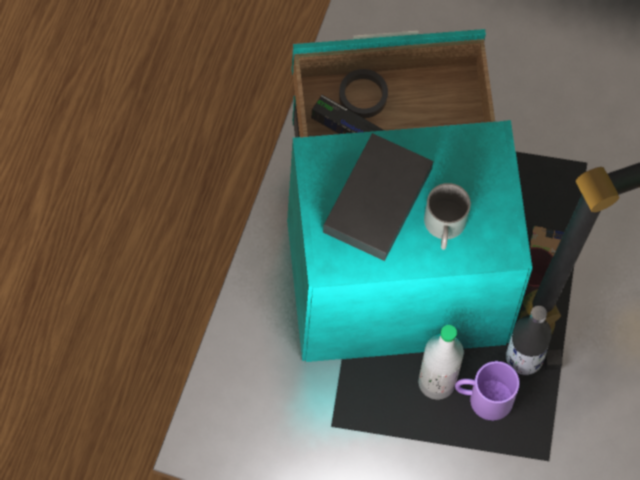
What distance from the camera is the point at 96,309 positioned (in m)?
6.41

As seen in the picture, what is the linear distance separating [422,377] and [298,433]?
0.905 feet

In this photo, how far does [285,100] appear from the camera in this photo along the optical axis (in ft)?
21.72

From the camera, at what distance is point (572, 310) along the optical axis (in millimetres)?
5658

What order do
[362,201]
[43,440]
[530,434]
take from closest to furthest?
[362,201] < [530,434] < [43,440]

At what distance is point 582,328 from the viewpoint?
18.517ft

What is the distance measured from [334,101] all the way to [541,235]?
545mm

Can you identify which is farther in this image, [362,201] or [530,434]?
[530,434]

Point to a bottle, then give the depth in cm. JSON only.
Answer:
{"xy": [529, 344], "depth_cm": 541.1}

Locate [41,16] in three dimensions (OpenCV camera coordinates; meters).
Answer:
(-0.680, -0.545, 6.680)

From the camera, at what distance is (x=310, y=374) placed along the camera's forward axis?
558.6cm

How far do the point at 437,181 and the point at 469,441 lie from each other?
1.929 feet

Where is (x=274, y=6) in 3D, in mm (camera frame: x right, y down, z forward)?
(-112, -573, 6712)

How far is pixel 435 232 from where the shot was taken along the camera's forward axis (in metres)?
5.22

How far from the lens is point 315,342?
5485 mm

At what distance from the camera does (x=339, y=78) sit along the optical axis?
18.060 ft

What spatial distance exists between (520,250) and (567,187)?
1.819 ft

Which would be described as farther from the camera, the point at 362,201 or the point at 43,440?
the point at 43,440
